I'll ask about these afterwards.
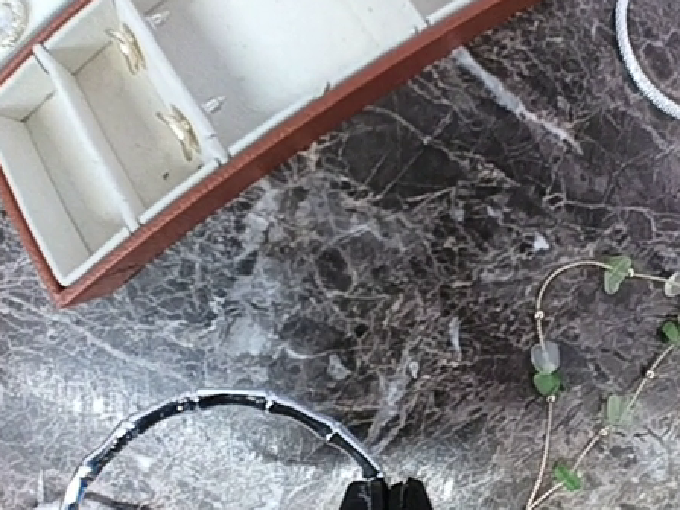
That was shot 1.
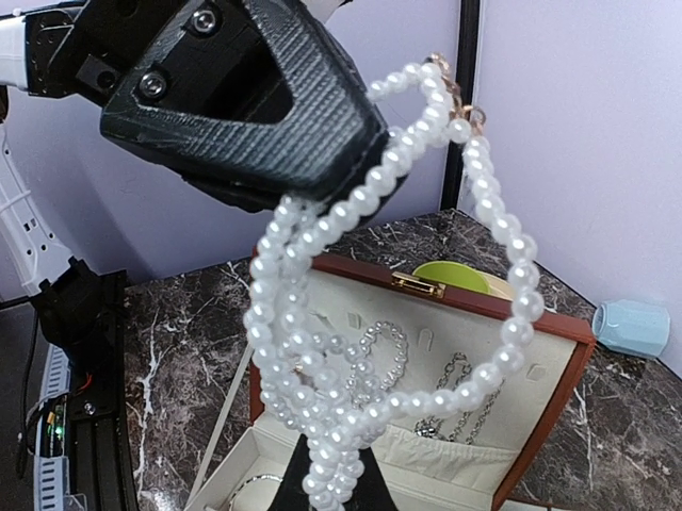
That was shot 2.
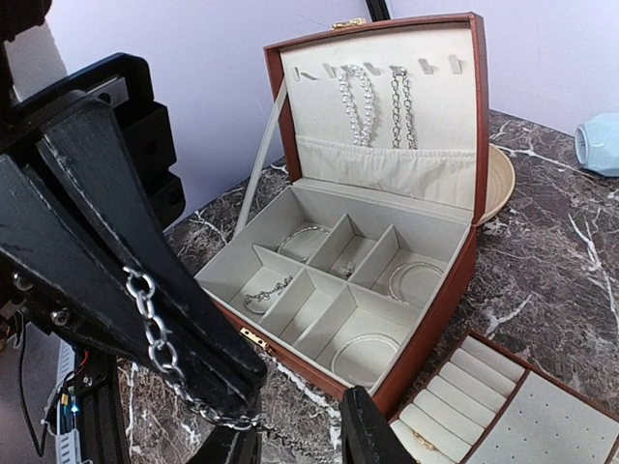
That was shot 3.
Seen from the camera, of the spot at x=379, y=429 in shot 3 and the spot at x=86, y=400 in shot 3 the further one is the spot at x=86, y=400 in shot 3.
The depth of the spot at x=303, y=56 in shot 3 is 31.6 centimeters.
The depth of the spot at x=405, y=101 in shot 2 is 66.9 centimeters.
